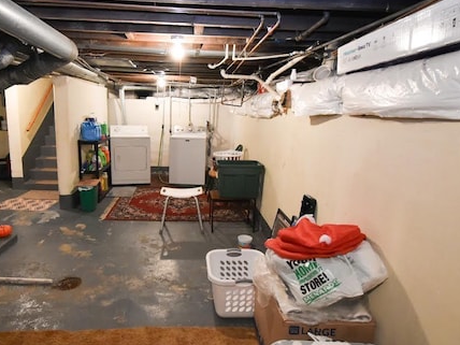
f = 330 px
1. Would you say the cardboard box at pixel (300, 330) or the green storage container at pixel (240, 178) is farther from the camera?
The green storage container sits farther back.
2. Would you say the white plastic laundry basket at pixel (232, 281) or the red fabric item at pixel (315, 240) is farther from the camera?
The white plastic laundry basket sits farther back.
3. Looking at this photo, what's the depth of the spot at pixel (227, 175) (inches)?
The camera is 147.5 in from the spot at pixel (227, 175).
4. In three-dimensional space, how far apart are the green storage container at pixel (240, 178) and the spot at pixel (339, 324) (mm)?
Looks like 2119 mm.
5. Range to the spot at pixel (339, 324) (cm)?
176.7 cm or so.
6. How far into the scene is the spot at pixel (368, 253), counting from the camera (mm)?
About 1790 mm from the camera.
